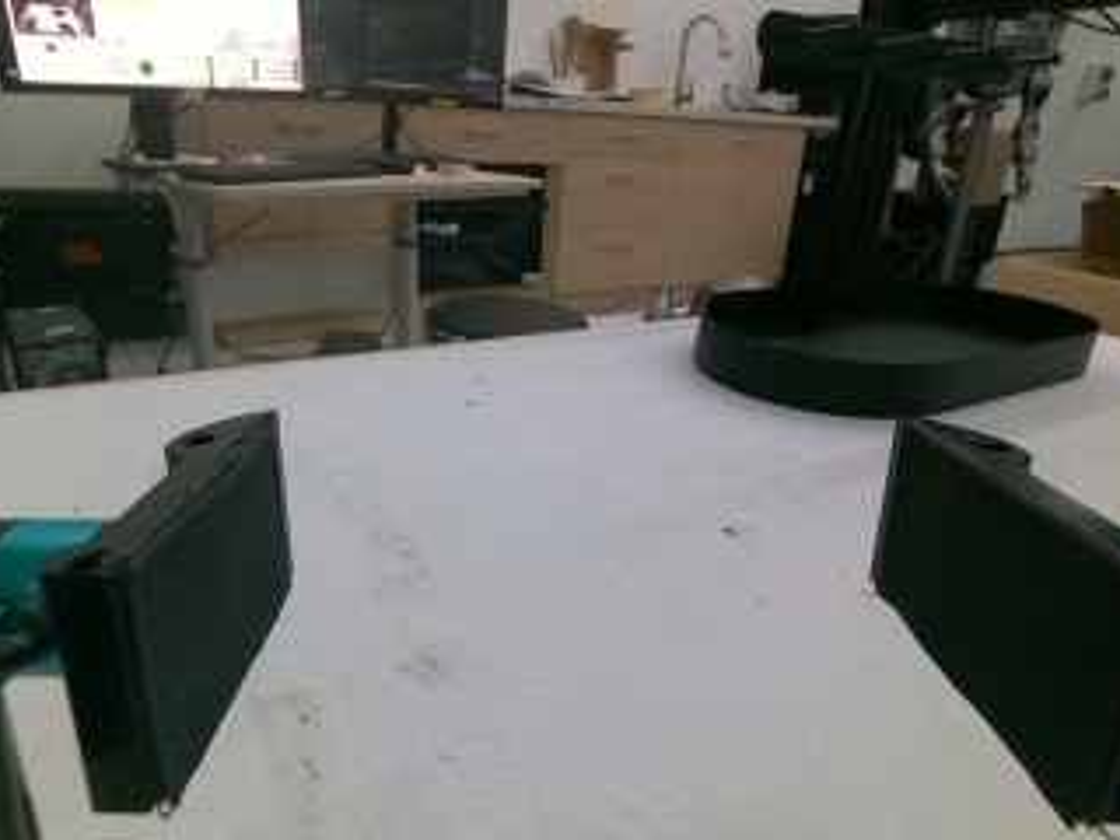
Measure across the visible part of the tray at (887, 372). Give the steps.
True size ≈ 25.3 cm
Opposite edges: (694, 350), (1090, 350)
Size in the image = 1090 − 694 = 396 px
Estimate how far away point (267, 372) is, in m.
0.437
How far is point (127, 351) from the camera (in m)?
2.302
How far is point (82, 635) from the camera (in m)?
0.063
